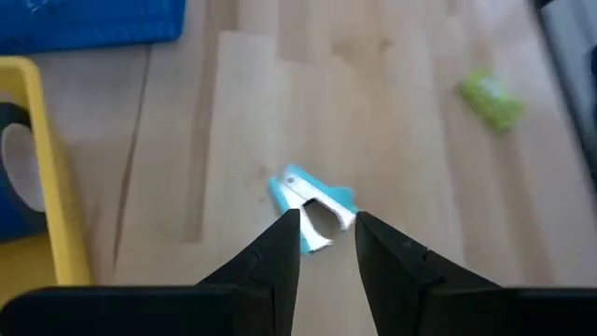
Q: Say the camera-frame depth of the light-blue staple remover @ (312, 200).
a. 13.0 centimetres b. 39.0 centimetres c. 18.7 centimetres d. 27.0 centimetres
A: c
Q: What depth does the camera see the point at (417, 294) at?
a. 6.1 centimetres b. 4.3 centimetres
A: a
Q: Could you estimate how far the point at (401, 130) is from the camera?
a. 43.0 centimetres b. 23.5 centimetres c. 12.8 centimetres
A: b
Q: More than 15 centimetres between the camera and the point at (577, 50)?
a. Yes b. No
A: a
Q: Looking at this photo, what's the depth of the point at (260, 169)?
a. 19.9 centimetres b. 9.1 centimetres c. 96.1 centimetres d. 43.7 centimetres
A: a
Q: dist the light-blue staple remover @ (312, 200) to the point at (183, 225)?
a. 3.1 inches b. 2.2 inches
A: a
